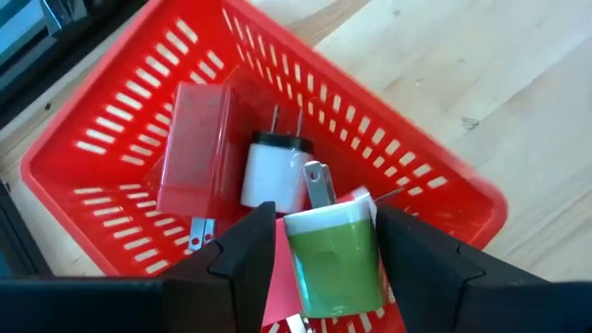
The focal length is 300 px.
the red charger block max extent:
0.055m.
width of the red charger block in scene:
0.034m.
estimated depth of the red charger block:
0.122m.
